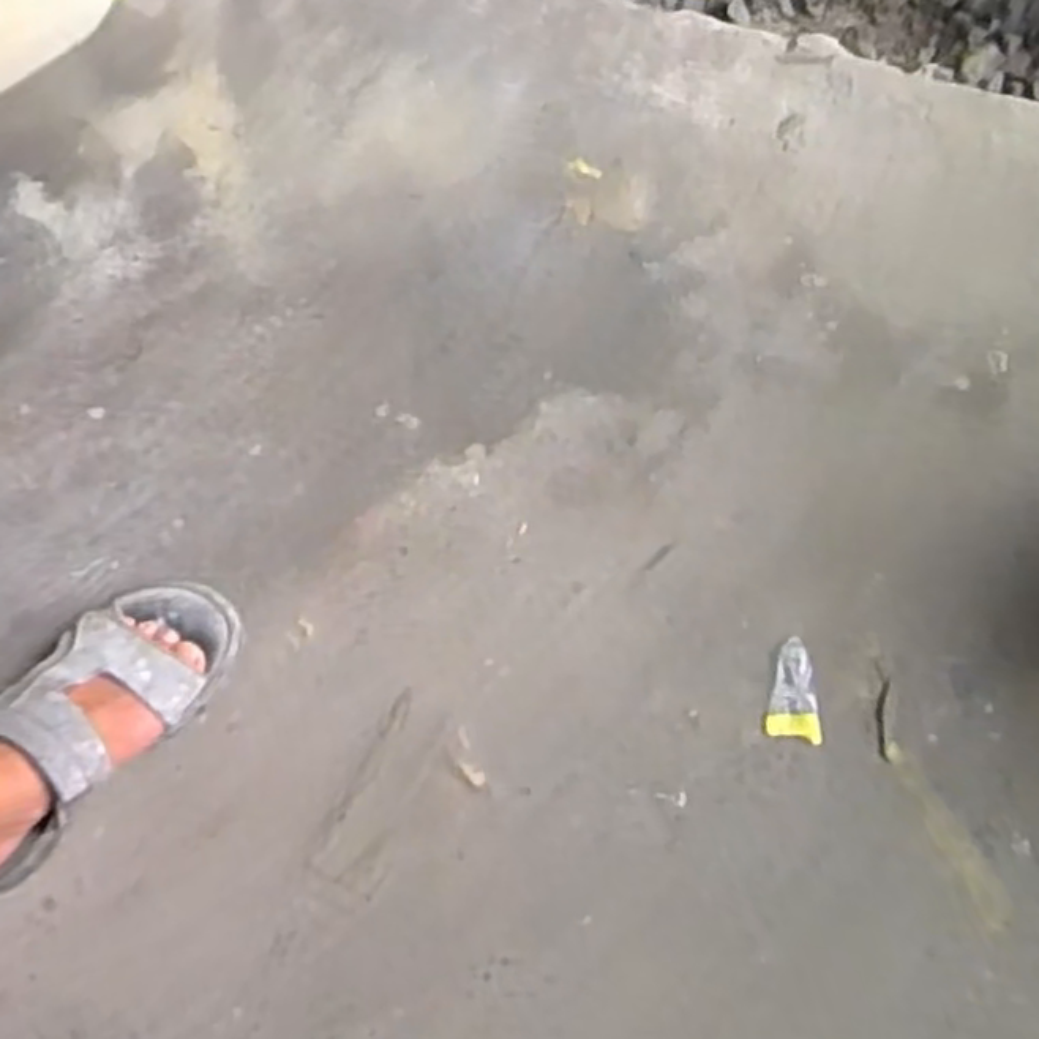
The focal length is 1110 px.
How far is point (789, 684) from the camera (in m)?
0.781
